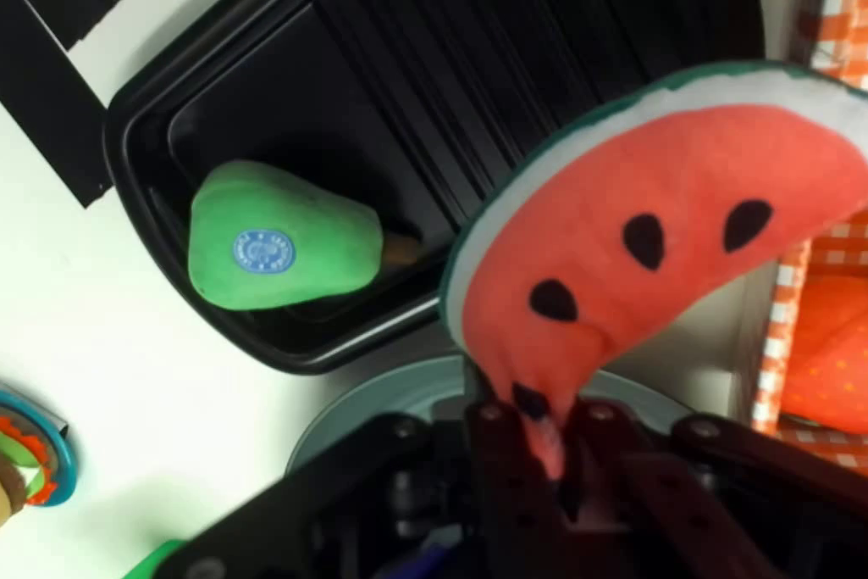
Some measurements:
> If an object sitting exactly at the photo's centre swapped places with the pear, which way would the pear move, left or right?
right
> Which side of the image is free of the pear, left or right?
right
